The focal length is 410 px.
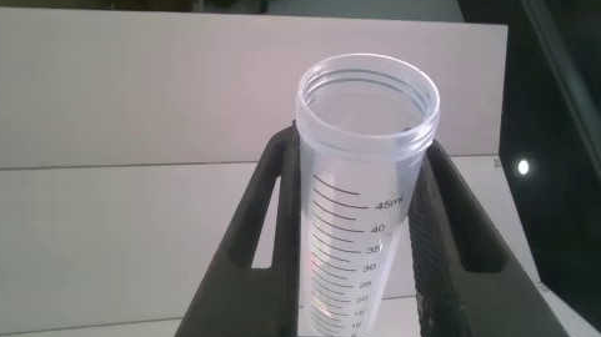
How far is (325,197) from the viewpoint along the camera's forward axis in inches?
4.37

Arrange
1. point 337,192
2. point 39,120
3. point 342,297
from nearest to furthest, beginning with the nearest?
point 337,192, point 342,297, point 39,120

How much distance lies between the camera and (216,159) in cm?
111.5

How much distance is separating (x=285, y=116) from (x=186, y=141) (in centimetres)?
27.3

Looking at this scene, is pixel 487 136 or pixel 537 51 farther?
pixel 537 51

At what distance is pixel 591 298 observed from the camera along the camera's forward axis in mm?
2865

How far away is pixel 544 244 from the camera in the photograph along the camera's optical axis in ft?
10.823

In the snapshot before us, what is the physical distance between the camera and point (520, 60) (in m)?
3.622

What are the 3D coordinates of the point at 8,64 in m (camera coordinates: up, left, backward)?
(0.251, 0.702, -0.991)

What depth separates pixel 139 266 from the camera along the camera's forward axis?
3.181 ft

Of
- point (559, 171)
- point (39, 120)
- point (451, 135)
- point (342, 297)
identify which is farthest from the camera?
point (559, 171)

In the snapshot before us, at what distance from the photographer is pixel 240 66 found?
108.4 cm

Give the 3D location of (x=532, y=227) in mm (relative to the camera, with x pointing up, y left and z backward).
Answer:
(-515, -2015, -3418)

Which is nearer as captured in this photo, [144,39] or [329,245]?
[329,245]

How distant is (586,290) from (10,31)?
11.880ft

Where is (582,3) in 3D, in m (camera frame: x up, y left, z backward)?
(1.421, -2.426, -3.316)

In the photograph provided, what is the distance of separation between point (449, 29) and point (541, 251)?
9.496ft

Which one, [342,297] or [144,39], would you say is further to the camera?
[144,39]

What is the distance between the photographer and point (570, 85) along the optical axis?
3123mm

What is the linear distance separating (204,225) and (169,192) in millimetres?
127

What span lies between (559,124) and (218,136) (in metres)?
3.162

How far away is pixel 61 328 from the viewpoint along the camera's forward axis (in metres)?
0.892

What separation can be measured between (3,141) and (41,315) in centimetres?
43.7
